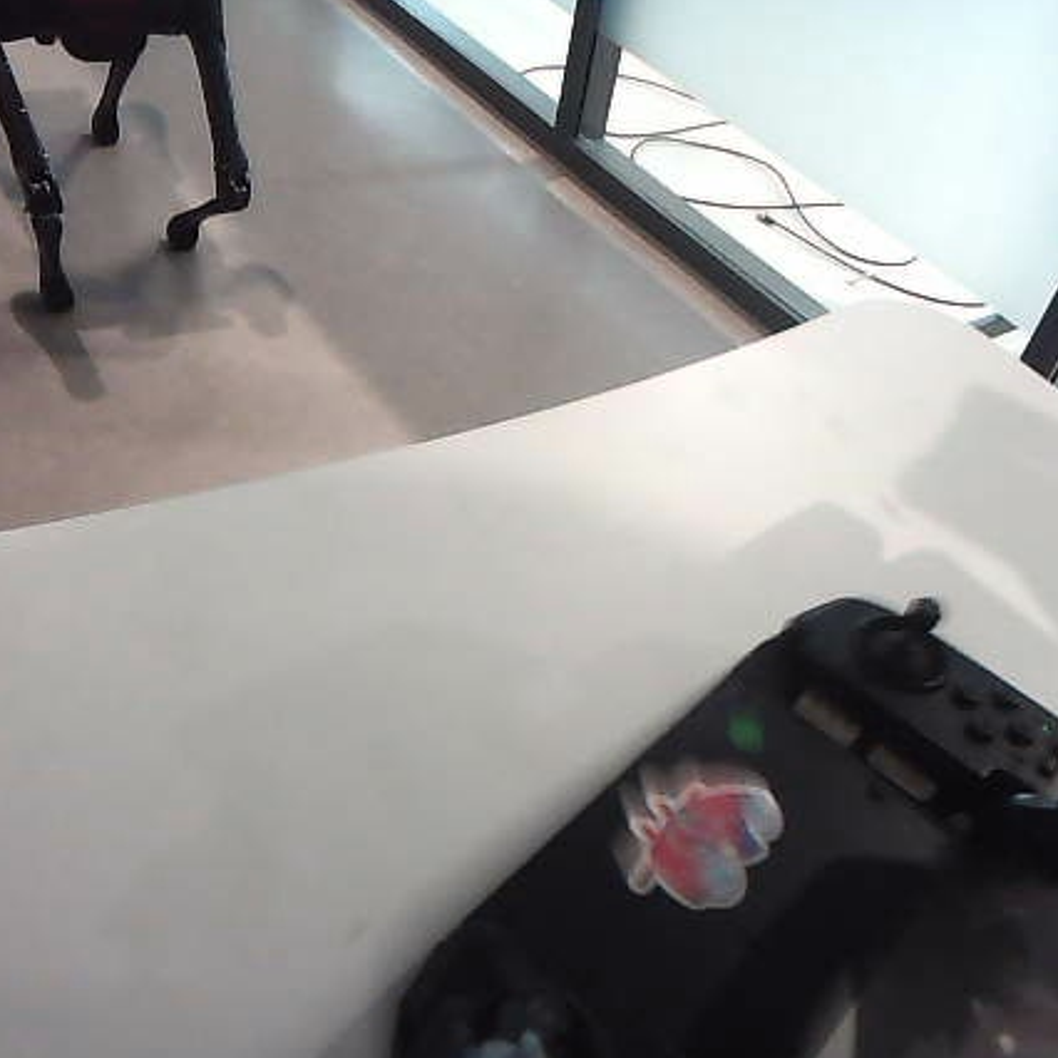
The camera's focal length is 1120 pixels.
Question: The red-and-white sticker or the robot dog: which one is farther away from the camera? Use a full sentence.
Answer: Of the red-and-white sticker and the robot dog, the more remote from the camera is the robot dog.

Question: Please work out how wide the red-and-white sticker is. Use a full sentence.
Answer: The true width of the red-and-white sticker is 1.7 inches.

